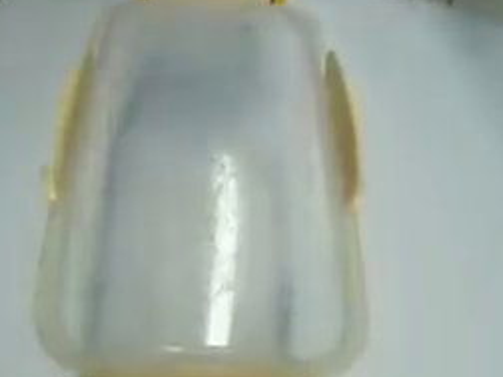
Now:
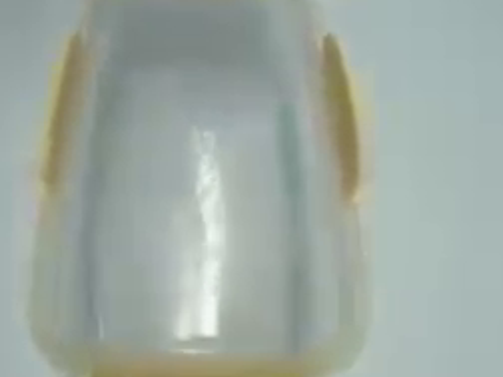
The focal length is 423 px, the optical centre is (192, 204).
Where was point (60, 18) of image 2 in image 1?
[19, 338]
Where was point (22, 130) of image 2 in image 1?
out of view
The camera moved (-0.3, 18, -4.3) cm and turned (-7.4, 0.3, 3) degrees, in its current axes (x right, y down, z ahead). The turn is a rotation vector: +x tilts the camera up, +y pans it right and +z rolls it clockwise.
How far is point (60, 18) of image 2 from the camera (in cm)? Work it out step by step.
Match in image 1: (19, 338)
Lens distortion: too large to triangulate
Estimated depth ≈ 26.3 cm
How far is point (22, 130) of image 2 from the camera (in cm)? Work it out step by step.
Match in image 1: out of view, so can't triangulate
Estimated depth ≈ 22.8 cm
